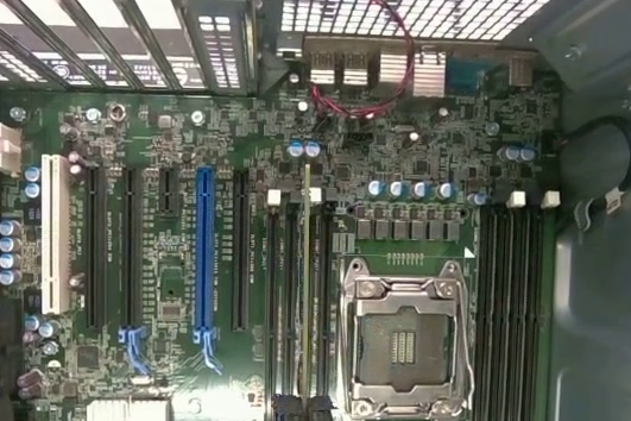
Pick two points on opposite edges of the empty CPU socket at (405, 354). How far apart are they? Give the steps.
True size ≈ 8.3 cm
Opposite edges: (404, 418), (408, 276)
Apparent size = √((408 − 404)² + (418 − 276)²) = 142 px
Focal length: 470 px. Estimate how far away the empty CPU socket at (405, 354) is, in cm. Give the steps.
Distance from the camera = focal length × true size ÷ apparent size = 470 × 8.3 ÷ 142 = 27.5 cm
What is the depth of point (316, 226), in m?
0.270
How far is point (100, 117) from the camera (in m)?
0.263
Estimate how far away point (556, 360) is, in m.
0.278
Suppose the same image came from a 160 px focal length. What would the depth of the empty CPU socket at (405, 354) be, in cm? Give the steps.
Distance from the camera = focal length × true size ÷ apparent size = 160 × 8.3 ÷ 142 = 9.4 cm
